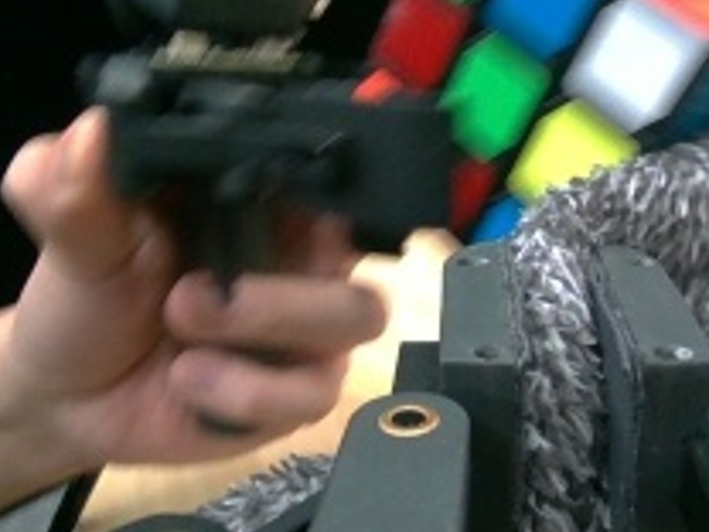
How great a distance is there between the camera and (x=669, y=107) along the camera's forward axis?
0.10 m

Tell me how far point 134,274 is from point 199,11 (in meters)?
0.07

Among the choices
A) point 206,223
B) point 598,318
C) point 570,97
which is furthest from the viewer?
point 206,223

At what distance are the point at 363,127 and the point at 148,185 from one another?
5.4 centimetres

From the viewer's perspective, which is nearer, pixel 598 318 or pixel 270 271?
pixel 598 318

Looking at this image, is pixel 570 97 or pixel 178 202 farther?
pixel 178 202

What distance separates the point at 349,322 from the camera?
0.22 metres

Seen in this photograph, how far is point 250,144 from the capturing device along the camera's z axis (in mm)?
144

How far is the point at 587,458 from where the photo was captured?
84 mm

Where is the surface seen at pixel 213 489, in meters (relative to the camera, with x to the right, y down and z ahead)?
(-0.059, 0.096, 0.335)

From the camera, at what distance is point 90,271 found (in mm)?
207

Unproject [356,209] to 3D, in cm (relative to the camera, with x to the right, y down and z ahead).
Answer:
(0.1, -1.0, 13.5)

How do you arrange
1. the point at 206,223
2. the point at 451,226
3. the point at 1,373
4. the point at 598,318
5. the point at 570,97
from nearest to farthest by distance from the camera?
the point at 598,318 < the point at 570,97 < the point at 451,226 < the point at 206,223 < the point at 1,373

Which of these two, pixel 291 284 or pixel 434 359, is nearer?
pixel 434 359

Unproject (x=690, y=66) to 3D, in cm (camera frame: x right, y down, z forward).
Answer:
(4.7, -2.8, 9.7)

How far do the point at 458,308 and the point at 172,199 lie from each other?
13.4cm

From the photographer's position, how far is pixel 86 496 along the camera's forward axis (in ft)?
1.18

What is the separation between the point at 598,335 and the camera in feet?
0.29

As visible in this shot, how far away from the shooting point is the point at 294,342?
216 millimetres

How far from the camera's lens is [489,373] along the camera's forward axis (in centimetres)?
7.6

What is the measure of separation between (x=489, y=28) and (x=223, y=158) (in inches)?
2.30

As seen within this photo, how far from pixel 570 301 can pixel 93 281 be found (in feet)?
0.50

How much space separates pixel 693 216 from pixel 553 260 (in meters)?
0.03
